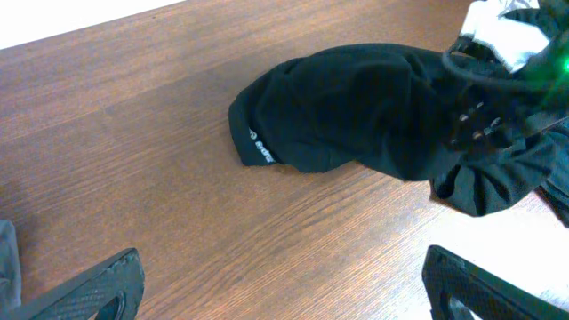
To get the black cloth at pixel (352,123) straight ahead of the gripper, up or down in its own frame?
It's down in the gripper's frame.
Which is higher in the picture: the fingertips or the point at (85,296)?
In the picture, the fingertips appear higher than the point at (85,296).
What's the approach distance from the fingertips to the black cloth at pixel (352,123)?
25.5 centimetres from the fingertips.
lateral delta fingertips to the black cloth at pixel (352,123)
From here, 7.9 centimetres to the right.
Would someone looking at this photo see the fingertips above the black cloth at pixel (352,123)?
No.
